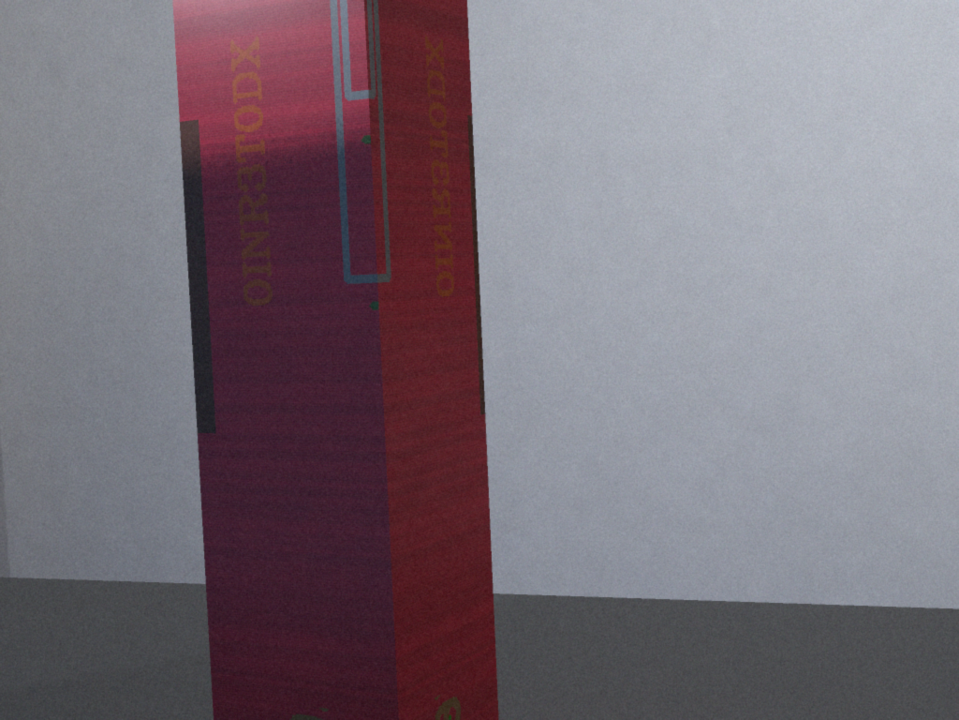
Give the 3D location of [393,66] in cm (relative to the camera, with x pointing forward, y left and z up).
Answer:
(26.8, 1.6, 5.5)

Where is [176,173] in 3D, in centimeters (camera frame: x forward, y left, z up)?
(303.3, 64.5, 39.6)

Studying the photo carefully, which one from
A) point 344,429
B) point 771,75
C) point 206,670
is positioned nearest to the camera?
point 344,429

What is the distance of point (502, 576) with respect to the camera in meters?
2.791

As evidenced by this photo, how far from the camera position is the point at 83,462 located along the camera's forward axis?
3194mm

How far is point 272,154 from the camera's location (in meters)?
0.271

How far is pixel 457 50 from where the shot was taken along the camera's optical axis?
28.9cm

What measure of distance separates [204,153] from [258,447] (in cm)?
5.9

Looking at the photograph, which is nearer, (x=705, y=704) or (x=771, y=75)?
(x=705, y=704)

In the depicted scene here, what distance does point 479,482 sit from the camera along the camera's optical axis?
296 mm

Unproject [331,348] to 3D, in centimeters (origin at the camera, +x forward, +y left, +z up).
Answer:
(26.8, 2.8, 0.2)

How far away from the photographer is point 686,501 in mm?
2627

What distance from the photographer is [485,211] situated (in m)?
2.747

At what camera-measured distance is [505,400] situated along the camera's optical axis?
2.760 metres

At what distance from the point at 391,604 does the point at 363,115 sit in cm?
9.0

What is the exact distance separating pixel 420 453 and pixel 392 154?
57 millimetres

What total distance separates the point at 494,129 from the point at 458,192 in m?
2.472

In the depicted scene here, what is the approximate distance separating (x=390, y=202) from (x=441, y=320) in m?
0.028

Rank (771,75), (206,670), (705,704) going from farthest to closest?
(771,75) → (206,670) → (705,704)

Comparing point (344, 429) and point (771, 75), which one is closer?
point (344, 429)

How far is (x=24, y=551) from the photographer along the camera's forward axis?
10.773 ft

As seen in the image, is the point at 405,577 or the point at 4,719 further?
the point at 4,719

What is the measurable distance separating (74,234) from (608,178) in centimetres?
124.9
